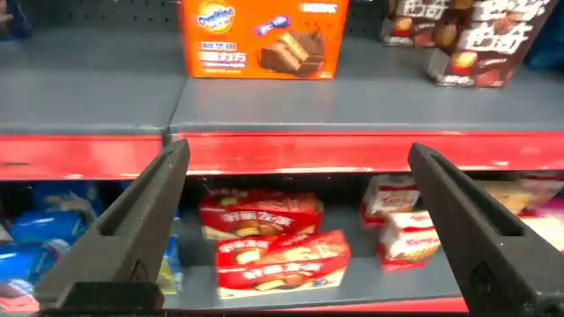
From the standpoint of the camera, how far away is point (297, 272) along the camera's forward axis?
531mm

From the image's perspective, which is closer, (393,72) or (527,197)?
(393,72)

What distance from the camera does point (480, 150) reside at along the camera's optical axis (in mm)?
324

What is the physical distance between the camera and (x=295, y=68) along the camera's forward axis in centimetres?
36.4

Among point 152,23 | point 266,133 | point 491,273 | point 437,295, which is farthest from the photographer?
point 437,295

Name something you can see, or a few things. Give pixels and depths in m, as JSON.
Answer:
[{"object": "orange wafer box", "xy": [263, 37], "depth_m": 0.335}]

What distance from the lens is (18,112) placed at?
0.907ft

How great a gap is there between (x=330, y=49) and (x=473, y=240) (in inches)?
12.29

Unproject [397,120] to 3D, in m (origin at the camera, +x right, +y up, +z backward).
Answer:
(0.124, 0.038, -0.312)

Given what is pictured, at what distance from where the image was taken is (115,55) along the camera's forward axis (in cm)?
39.9

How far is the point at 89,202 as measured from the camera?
0.578m

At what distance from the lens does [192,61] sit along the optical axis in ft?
1.123

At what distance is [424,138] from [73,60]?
1.448ft

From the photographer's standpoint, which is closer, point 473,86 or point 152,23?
point 473,86

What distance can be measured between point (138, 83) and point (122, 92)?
0.025 m

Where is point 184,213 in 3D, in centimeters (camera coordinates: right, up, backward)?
(-22.7, -13.5, -68.4)

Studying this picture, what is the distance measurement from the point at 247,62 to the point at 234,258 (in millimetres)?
330

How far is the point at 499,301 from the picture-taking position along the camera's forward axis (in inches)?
2.88
